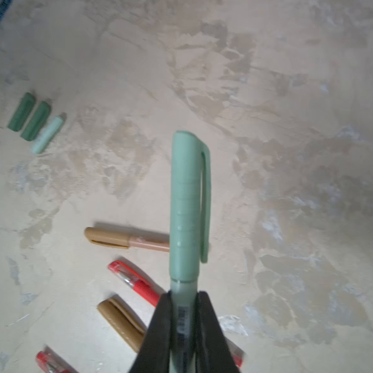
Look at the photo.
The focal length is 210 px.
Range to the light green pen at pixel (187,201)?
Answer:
approximately 8.7 cm
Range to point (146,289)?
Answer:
approximately 21.1 cm
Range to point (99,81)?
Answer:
approximately 29.2 cm
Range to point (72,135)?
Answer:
approximately 28.9 cm
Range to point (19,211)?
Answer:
approximately 29.2 cm
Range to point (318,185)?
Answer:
approximately 19.1 cm
